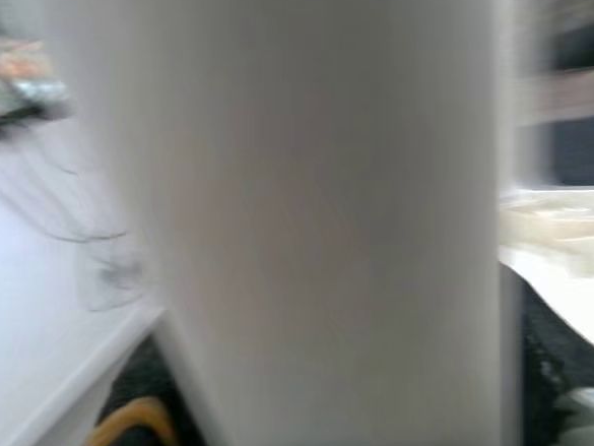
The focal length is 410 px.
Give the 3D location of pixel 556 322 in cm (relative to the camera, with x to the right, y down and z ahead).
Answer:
(4.1, 1.6, 6.4)

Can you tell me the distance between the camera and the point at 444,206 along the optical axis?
5.0 centimetres

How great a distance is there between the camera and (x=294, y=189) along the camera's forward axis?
0.167ft

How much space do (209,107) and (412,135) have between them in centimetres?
2.4

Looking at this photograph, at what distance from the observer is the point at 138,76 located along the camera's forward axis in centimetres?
4.8

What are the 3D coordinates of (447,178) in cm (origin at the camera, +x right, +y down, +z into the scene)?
(1.8, -0.5, 4.9)

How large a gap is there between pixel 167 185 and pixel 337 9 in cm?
2.9

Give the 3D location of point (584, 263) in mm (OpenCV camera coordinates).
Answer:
(189, 27, 265)

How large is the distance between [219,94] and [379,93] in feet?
0.06

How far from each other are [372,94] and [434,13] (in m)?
0.01

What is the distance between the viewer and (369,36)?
45 millimetres

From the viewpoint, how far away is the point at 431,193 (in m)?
0.05

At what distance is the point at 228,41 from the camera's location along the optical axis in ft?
0.15

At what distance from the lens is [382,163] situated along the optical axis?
49 millimetres

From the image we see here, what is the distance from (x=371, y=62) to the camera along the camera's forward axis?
46 mm

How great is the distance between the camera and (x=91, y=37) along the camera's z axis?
0.155 ft

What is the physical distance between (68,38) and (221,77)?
0.059 ft

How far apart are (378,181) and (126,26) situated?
34 millimetres
